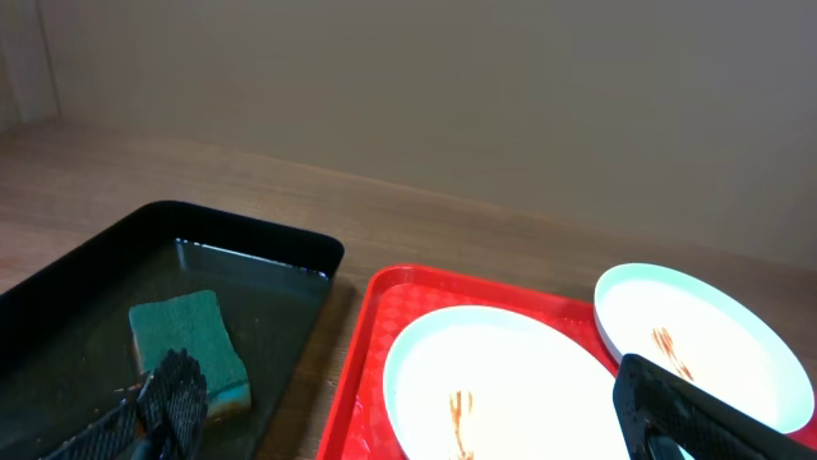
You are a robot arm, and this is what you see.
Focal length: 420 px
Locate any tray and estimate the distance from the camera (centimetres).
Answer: (x=372, y=345), 32.9 cm
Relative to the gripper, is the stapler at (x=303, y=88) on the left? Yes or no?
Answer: This photo doesn't show any stapler.
